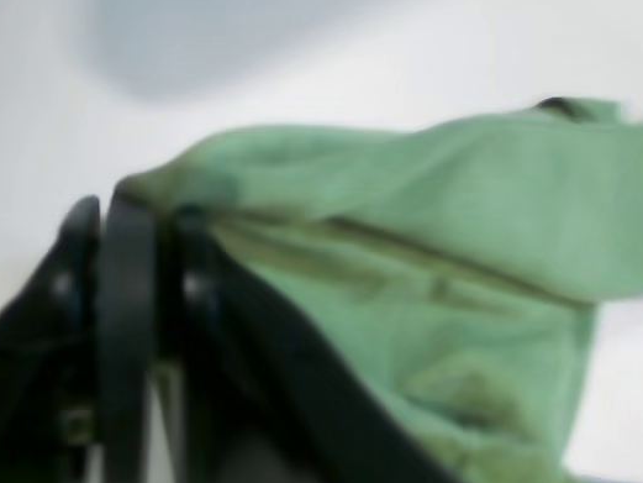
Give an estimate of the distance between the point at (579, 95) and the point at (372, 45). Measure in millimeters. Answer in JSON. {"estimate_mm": 85}
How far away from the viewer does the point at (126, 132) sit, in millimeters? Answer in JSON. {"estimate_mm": 303}
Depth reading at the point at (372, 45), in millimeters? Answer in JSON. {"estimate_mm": 318}
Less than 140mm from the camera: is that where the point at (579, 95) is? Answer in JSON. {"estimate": false}
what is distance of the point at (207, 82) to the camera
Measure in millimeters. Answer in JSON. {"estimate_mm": 310}
